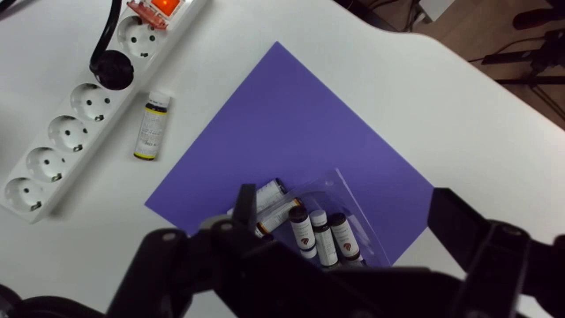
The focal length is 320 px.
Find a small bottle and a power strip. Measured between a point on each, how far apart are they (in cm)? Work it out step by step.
Small bottle: pixel (153, 122), depth ≈ 36.6 cm
Power strip: pixel (73, 133), depth ≈ 36.1 cm
Gap across the image ≈ 8.8 cm
Depth gap = 36.6 - 36.1 = 0.5 cm
Straight-line distance = sqrt(gap across the image^2 + depth gap^2) = sqrt(8.8^2 + 0.5^2) = 8.8 cm
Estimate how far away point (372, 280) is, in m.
0.092
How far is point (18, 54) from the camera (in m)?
0.355
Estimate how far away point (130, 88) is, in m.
0.341
